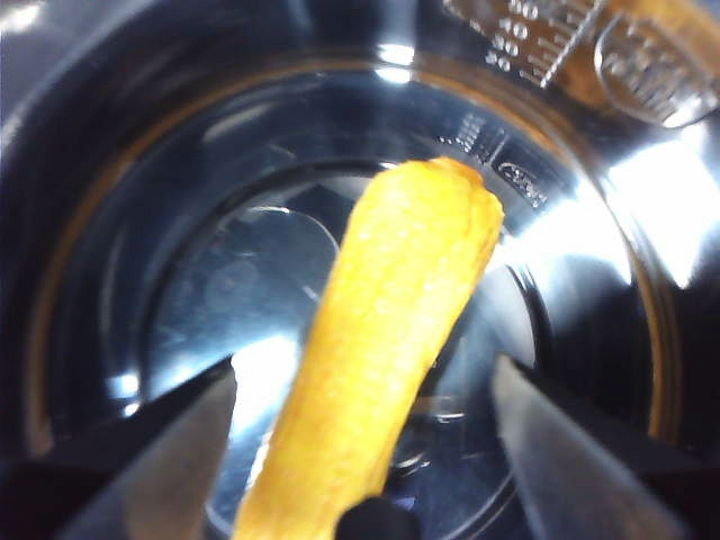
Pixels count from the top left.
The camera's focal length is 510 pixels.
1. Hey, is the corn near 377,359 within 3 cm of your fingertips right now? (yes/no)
Yes.
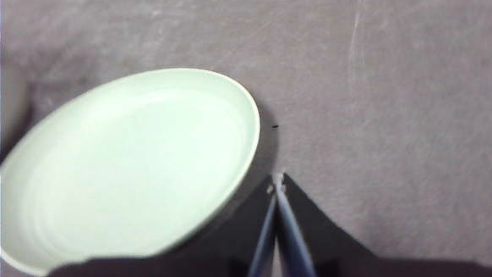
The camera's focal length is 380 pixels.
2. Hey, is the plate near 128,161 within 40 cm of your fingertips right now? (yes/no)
Yes.
